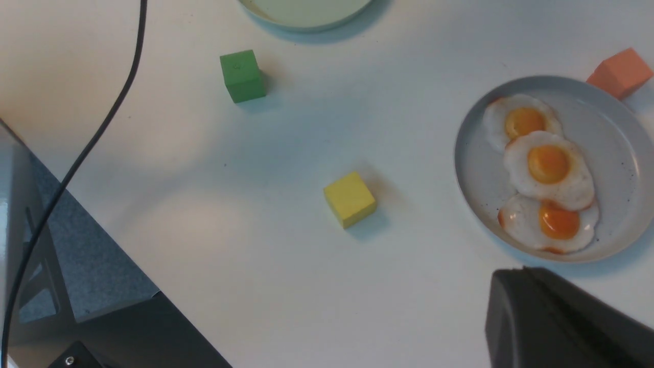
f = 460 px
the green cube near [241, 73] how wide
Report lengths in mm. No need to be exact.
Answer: 36 millimeters
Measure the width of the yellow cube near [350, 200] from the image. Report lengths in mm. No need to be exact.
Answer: 37 millimeters
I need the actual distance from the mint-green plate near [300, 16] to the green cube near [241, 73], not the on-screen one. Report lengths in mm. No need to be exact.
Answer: 112 millimeters
